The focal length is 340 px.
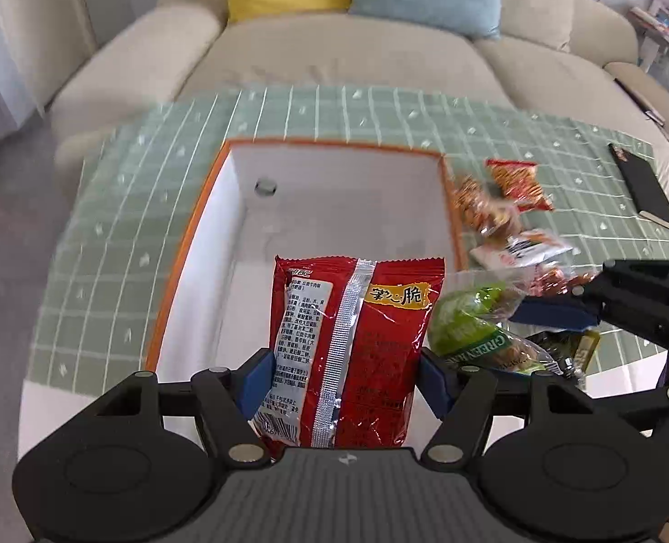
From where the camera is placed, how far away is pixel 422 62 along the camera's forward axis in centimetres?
61.5

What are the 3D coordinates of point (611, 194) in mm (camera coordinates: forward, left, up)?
(455, -505, 144)

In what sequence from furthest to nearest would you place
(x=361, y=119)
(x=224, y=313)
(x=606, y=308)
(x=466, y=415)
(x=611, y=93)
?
(x=611, y=93), (x=361, y=119), (x=224, y=313), (x=606, y=308), (x=466, y=415)

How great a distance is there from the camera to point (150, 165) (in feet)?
1.482

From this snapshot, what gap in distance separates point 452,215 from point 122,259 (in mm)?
379

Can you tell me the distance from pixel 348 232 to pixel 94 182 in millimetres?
426

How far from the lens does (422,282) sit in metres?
0.146

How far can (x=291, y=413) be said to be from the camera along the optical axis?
0.136 metres

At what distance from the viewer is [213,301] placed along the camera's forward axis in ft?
1.038

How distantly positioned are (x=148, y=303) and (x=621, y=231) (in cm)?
69.8

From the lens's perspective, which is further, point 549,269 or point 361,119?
point 361,119

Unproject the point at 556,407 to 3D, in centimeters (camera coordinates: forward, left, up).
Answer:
(7.4, -6.1, -3.8)

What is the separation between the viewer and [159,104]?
550 mm

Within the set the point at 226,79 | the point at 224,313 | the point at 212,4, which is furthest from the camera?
the point at 212,4

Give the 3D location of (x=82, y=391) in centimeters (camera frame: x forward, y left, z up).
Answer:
(28.2, 28.1, -13.2)

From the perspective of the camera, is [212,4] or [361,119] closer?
[361,119]

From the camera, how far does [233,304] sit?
1.115ft

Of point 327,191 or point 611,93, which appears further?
point 611,93

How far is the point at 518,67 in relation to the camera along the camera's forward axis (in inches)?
25.82

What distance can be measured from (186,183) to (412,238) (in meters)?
0.312

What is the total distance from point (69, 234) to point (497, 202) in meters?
0.586

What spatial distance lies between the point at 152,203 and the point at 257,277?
0.670 ft

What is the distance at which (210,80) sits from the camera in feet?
1.906
